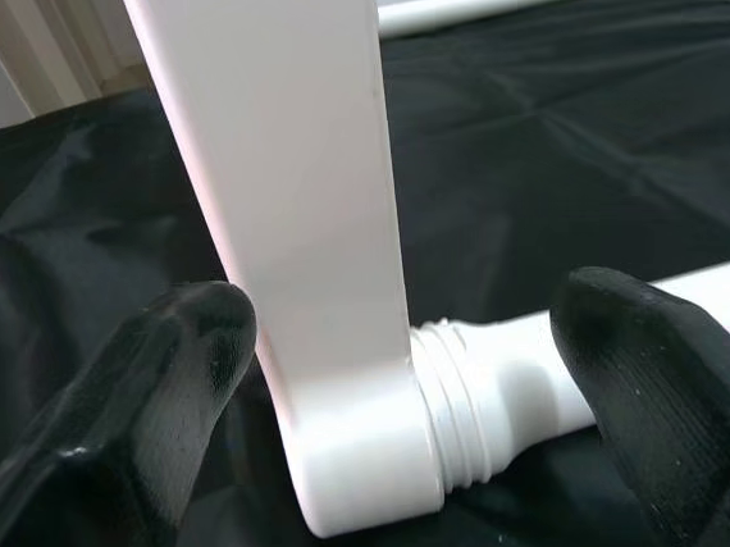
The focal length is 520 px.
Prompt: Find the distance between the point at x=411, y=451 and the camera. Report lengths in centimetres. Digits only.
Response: 12.2

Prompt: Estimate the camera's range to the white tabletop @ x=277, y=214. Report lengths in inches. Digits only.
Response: 3.6

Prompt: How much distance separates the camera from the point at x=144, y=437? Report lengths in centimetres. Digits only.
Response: 6.1

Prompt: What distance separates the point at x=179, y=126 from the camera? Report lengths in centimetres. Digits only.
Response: 8.3

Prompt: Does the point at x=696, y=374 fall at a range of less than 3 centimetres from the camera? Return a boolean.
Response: false

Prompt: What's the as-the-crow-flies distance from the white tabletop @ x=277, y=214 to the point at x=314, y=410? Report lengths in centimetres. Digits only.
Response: 5.2

